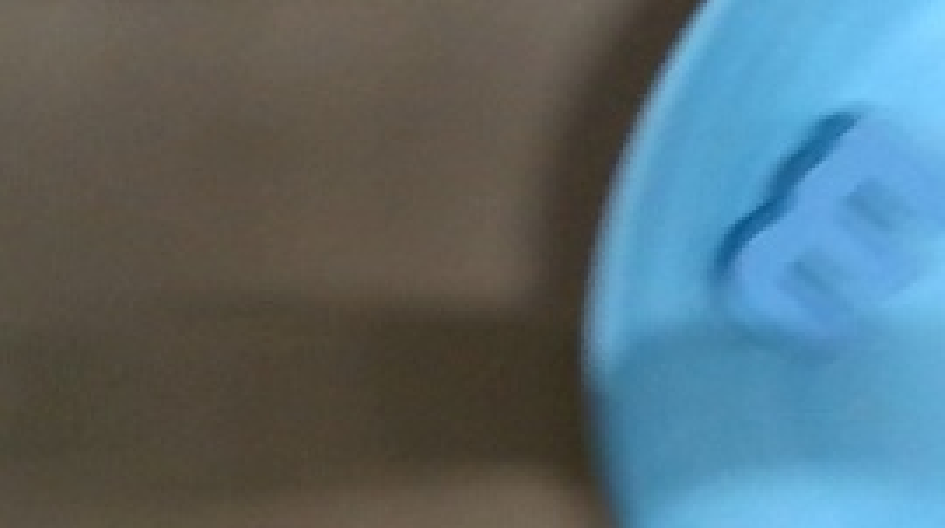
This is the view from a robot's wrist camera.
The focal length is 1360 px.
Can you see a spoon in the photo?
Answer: No, there is no spoon in view.
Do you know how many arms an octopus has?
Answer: An octopus has eight arms.
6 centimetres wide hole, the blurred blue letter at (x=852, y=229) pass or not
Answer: Yes.
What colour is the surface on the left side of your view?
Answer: Brown.
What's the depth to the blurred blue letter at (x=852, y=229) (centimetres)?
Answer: 21.1 centimetres.
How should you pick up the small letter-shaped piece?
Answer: Pinch it gently by its sides.
